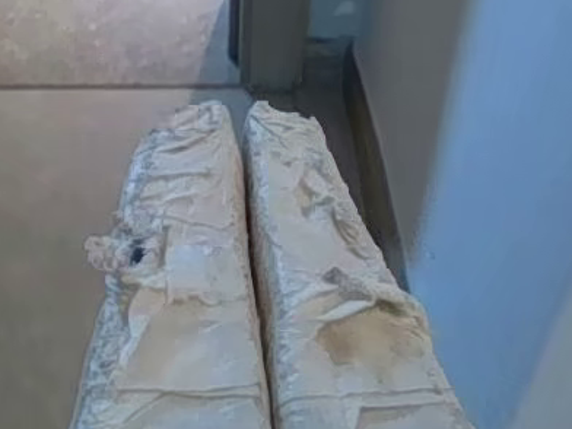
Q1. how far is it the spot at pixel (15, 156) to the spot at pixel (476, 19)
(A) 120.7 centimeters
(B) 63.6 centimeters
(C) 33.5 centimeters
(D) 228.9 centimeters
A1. B

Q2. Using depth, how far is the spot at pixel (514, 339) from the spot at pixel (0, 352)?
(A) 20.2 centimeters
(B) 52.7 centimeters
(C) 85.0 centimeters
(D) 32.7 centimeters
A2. B

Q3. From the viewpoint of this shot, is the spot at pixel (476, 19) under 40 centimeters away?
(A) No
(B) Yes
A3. A

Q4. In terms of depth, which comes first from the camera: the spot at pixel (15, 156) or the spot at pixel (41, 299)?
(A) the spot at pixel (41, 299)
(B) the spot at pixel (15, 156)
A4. A

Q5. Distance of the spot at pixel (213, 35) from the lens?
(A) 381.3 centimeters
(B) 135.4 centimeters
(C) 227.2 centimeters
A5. B

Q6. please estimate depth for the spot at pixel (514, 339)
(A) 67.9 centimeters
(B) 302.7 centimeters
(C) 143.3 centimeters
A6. A

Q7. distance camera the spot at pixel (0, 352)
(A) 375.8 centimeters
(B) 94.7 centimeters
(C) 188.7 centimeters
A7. B

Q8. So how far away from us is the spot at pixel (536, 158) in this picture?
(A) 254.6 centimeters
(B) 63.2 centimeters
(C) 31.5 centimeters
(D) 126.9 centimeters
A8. B

